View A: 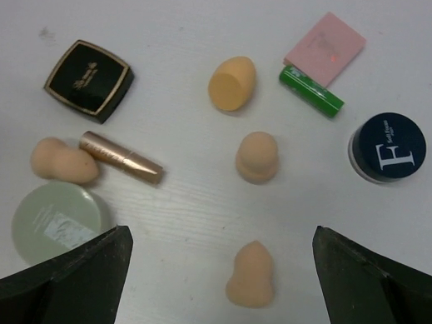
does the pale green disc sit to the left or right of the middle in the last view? Left.
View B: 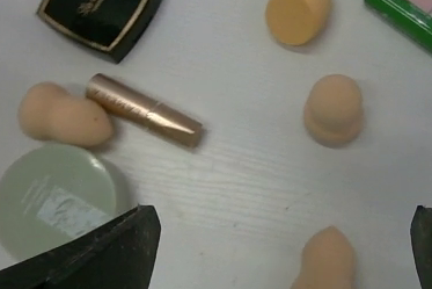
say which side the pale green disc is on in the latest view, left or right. Left.
